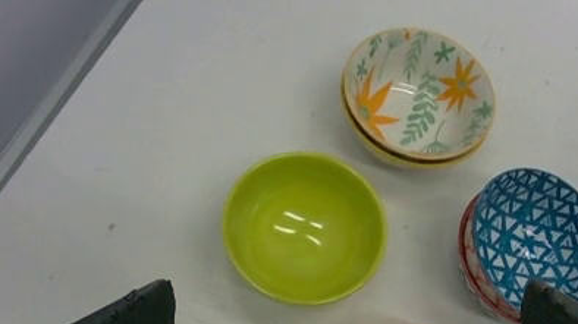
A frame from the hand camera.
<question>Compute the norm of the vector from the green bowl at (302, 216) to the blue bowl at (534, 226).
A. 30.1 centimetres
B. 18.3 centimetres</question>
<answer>B</answer>
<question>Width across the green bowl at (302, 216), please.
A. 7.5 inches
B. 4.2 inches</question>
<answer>B</answer>
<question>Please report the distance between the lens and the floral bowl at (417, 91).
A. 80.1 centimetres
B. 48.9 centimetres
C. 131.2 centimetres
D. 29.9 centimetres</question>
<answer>B</answer>
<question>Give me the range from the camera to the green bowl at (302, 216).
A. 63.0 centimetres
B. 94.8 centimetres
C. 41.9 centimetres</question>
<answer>C</answer>
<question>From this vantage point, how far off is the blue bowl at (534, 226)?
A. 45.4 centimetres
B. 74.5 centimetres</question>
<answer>A</answer>
